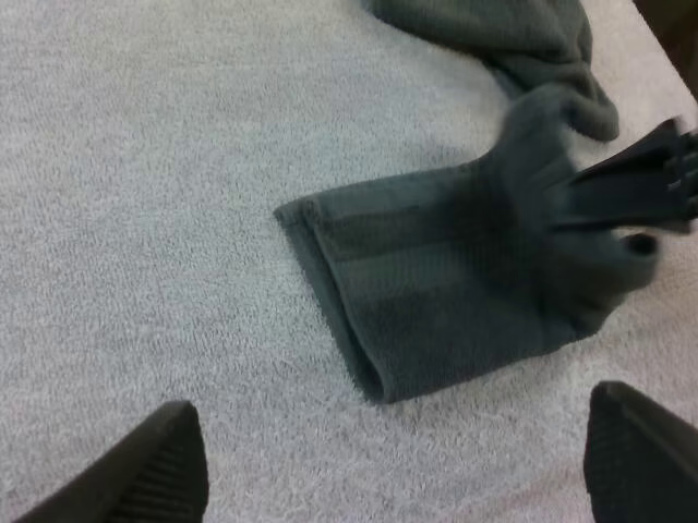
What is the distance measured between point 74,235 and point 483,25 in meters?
0.337

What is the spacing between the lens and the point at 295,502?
0.312 meters

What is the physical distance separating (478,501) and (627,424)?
0.936 ft

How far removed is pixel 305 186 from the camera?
0.399 metres

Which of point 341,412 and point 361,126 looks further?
point 361,126

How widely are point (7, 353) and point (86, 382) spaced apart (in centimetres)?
3.5

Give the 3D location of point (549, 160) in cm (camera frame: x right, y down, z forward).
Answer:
(9.9, -6.0, 35.6)

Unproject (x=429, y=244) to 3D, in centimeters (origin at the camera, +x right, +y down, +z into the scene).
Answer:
(4.2, -1.8, 41.7)

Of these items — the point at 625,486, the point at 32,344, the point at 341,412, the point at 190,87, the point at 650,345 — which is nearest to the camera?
the point at 625,486

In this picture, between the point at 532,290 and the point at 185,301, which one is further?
the point at 532,290

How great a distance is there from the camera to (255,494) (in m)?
0.306

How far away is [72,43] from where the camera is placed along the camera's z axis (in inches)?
14.72

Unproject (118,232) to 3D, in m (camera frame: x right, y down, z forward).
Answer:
(-0.123, -0.020, 0.335)

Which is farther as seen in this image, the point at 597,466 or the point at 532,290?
the point at 532,290

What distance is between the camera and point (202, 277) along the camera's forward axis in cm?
34.4

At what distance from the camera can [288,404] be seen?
332 millimetres

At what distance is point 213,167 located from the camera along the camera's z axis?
37.7cm

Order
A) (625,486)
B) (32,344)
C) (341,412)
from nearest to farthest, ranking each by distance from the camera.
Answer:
(625,486) < (32,344) < (341,412)

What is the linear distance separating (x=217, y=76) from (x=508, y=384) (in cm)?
25.6

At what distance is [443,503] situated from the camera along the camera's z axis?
1.125 ft

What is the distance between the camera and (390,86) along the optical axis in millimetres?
471

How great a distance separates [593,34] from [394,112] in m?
0.272

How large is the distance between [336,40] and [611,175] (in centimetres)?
23.3
